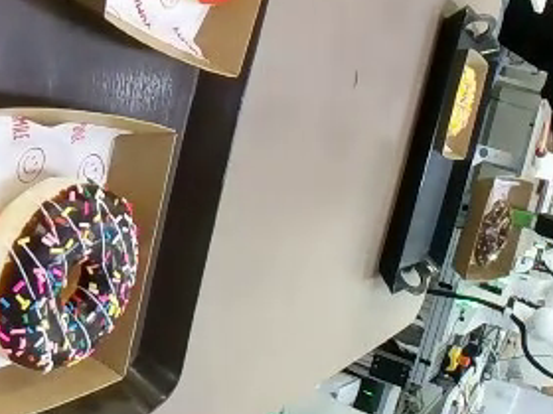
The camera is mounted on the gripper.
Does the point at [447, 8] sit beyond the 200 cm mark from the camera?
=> No
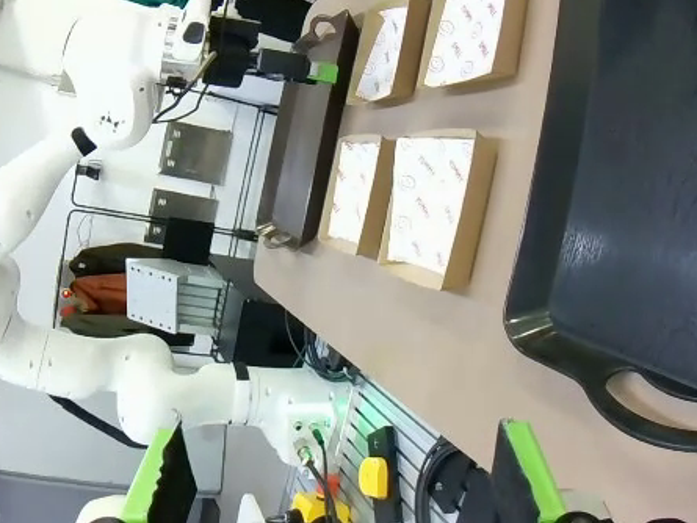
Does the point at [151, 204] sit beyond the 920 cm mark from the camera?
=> No
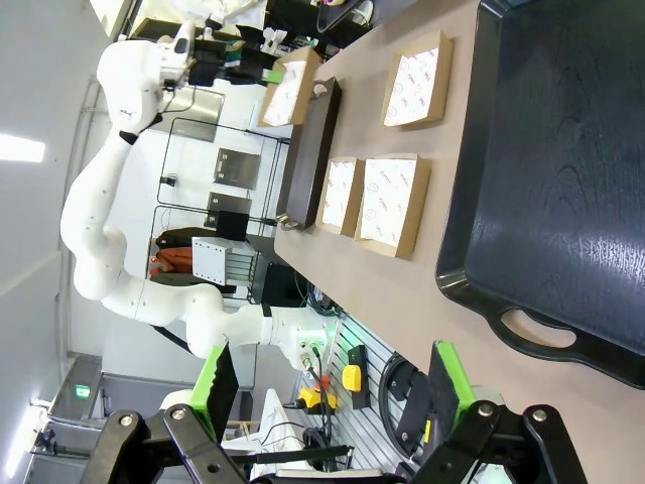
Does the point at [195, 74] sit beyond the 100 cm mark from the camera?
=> No
